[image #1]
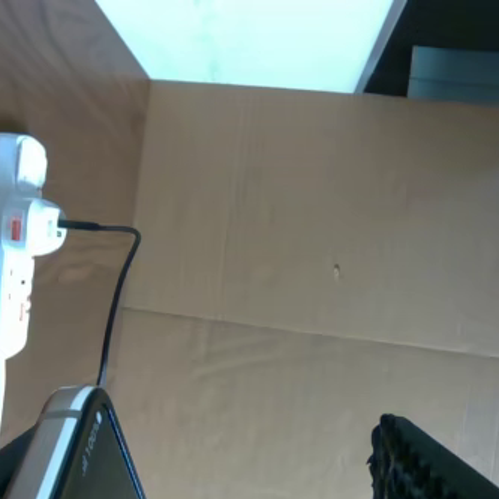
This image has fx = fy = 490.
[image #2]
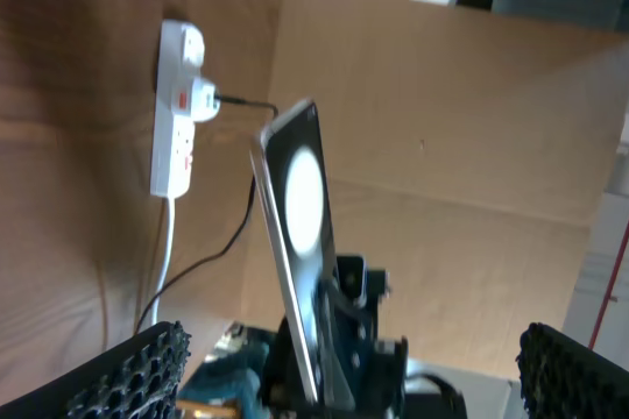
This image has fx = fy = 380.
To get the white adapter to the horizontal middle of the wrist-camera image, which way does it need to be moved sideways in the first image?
right
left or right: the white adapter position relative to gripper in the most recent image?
left
